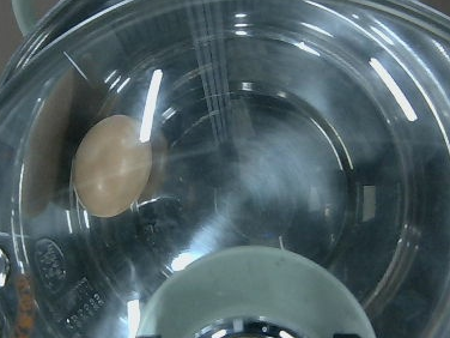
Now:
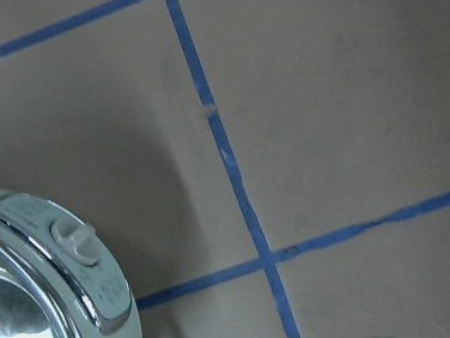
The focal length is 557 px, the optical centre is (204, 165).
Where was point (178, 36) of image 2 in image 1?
out of view
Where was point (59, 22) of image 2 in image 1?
out of view
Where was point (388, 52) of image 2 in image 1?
out of view
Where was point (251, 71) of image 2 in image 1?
out of view
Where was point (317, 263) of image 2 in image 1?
out of view
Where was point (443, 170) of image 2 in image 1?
out of view
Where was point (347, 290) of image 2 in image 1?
out of view
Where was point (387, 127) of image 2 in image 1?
out of view
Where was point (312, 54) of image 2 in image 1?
out of view
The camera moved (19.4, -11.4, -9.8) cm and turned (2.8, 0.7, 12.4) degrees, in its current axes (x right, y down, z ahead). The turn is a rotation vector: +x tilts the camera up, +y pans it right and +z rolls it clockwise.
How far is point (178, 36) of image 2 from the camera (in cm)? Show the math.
In image 1: out of view, so can't triangulate
Depth: about 44.8 cm
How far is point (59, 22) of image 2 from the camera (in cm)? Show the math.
In image 1: out of view, so can't triangulate
Depth: about 45.8 cm
